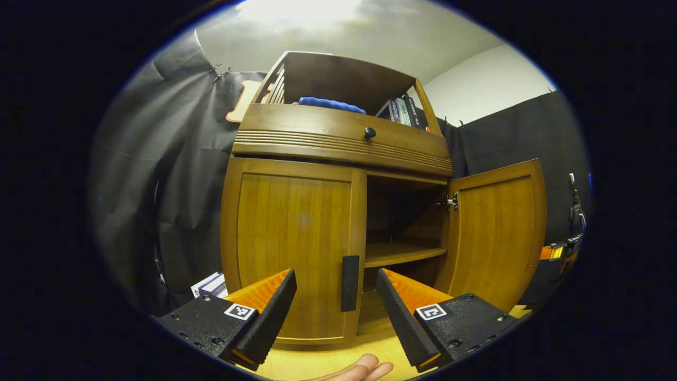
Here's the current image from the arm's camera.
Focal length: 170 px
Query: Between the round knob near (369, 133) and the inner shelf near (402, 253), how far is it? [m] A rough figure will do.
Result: About 0.34 m
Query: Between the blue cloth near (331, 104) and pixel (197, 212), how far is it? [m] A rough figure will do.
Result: About 0.63 m
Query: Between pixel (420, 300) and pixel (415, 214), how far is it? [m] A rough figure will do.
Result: About 0.51 m
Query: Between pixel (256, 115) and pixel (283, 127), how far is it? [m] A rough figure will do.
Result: About 0.08 m
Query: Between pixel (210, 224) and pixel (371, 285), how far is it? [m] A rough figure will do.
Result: About 0.75 m
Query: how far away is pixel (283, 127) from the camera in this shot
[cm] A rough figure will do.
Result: About 30 cm
